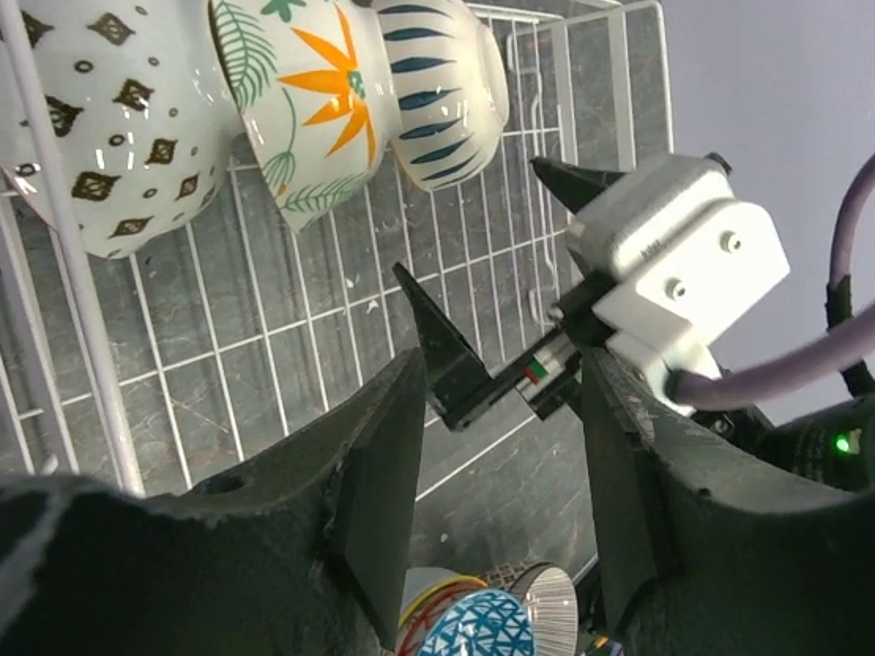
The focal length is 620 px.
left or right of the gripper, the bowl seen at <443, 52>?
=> left
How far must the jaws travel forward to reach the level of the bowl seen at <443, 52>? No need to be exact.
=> 20 centimeters
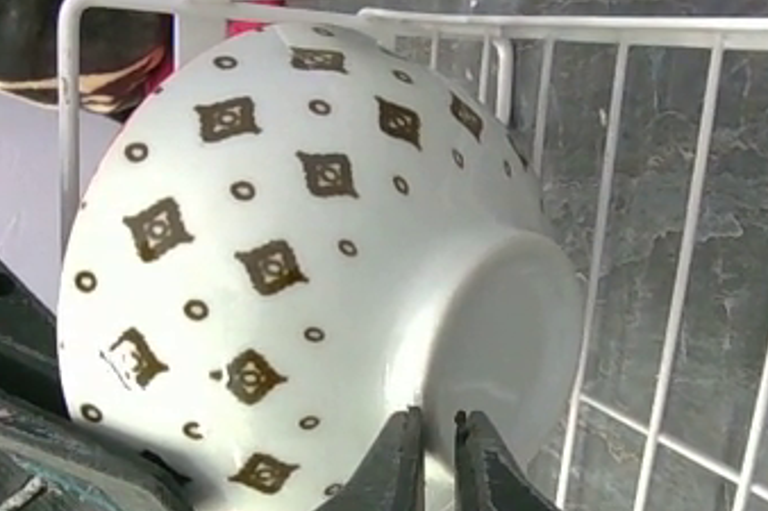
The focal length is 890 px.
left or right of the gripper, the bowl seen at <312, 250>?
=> left
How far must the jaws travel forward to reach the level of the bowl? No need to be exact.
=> 2 centimeters
